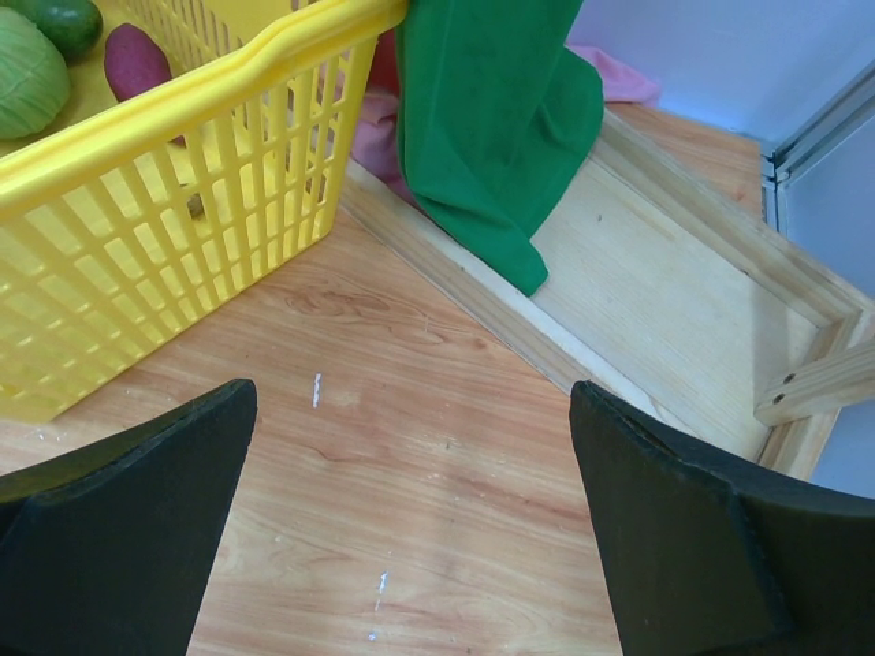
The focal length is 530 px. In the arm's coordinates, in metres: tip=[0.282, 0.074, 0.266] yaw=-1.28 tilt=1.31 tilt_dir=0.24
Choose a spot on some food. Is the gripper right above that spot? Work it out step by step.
Food: pixel (34, 78)
Where the gripper would land: (361, 503)
Gap right in the image ≈ -0.266 m
Gap up in the image ≈ 0.291 m
Image right, in the arm's axes = (cos(yaw), sin(yaw)) = (cos(-1.28), sin(-1.28)) = (0.287, -0.958)
Image up, in the arm's axes = (-sin(yaw), cos(yaw)) = (0.958, 0.287)
Move = gap right × image right + gap up × image up = -0.266 × (0.287, -0.958) + 0.291 × (0.958, 0.287) = (0.202, 0.338) m
Goal = tip + move = (0.282, 0.074) + (0.202, 0.338) = (0.484, 0.412) m
Length of the move = √(0.202² + 0.338²) = 0.394 m
Lined up (within 0.02 m)? 0.394 ≥ 0.02, so no
